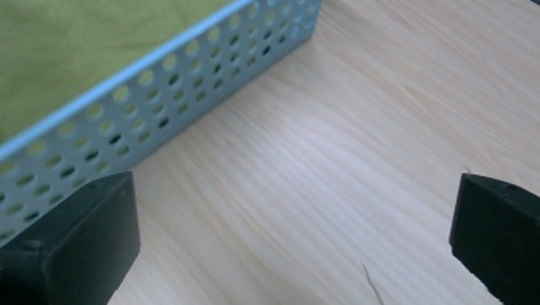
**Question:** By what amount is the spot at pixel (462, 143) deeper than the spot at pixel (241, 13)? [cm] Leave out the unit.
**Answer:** 5.8

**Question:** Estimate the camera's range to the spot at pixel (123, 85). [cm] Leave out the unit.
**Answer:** 16.1

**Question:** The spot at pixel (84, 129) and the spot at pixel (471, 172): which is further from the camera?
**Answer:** spot at pixel (471, 172)

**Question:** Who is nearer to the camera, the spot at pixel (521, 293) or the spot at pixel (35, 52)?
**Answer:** spot at pixel (521, 293)

